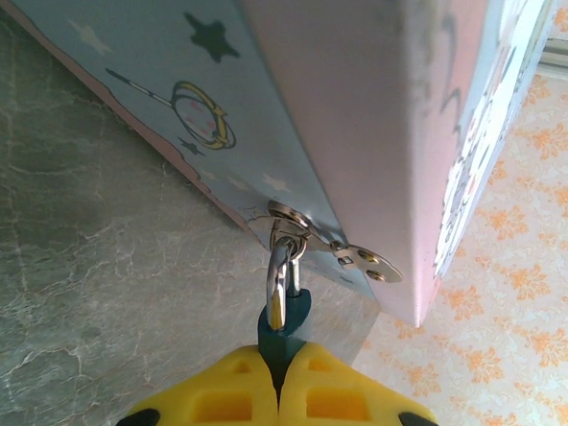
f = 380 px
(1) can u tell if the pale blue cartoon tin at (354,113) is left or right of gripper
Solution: right
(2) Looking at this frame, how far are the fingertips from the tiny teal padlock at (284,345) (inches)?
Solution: 0.6 in
